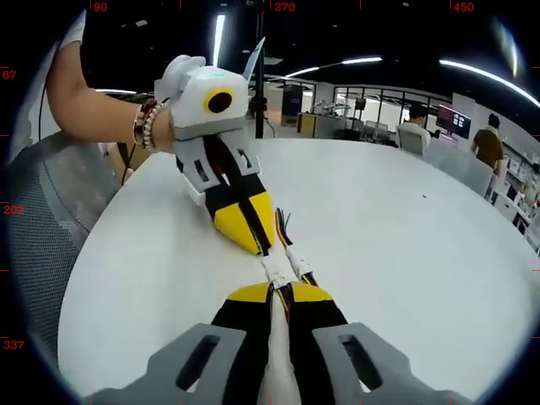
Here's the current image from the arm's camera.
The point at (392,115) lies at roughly four hundred twelve centimetres from the camera.
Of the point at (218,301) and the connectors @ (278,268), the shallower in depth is the point at (218,301).
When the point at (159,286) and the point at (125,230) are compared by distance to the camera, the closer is the point at (159,286).
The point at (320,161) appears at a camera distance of forty-two centimetres.
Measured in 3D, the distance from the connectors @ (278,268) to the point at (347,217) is twelve centimetres.
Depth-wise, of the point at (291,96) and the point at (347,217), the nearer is the point at (347,217).
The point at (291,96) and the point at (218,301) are six hundred eleven centimetres apart.
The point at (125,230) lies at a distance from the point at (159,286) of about eleven centimetres.
